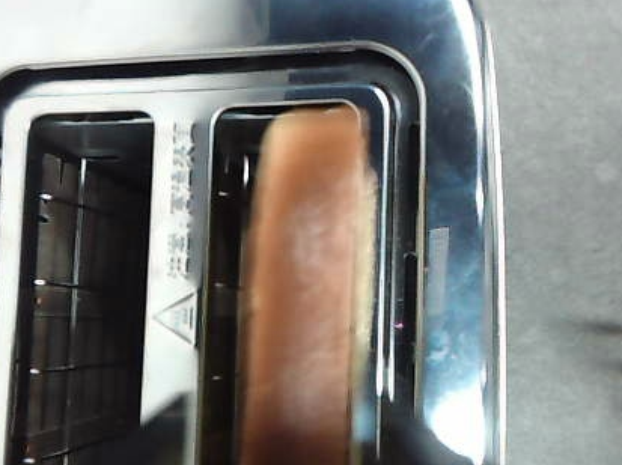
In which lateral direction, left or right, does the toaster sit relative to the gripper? Left
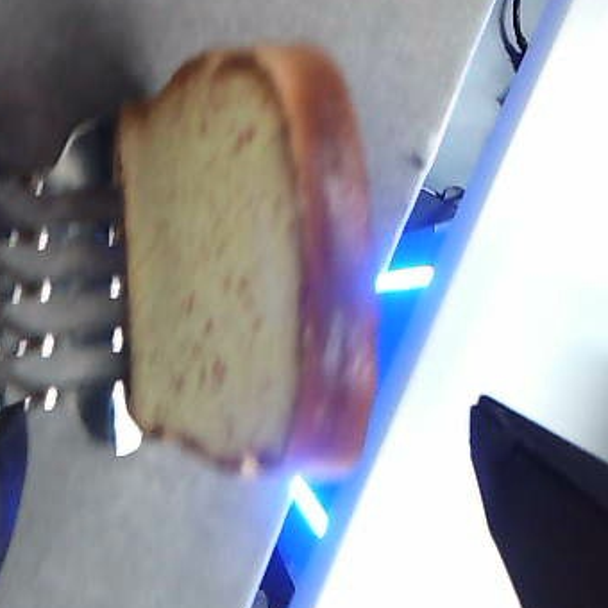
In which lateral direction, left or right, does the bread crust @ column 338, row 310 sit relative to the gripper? Right
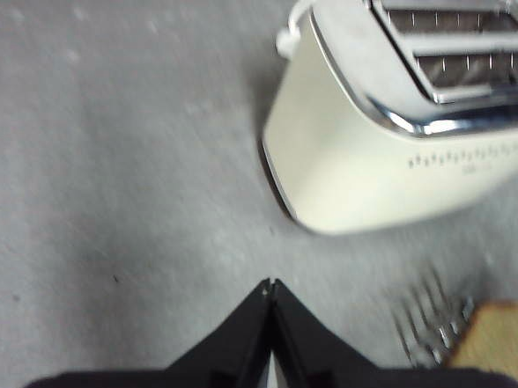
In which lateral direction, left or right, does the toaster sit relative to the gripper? Right
